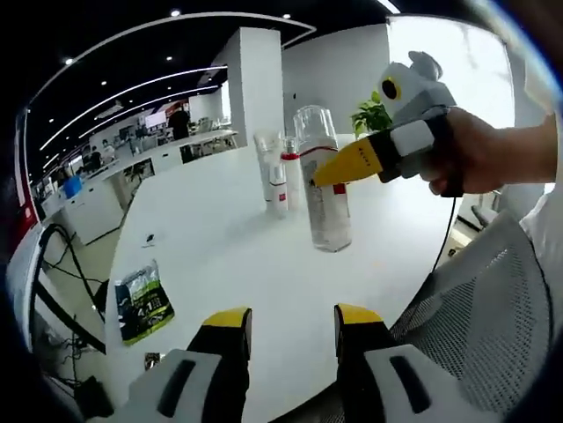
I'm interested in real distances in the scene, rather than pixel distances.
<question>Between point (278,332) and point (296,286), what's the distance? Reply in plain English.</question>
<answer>Looks like 3.0 inches.</answer>
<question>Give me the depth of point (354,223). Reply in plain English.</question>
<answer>Maybe 14.8 inches.</answer>
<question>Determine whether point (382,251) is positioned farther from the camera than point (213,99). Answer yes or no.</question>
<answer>No</answer>
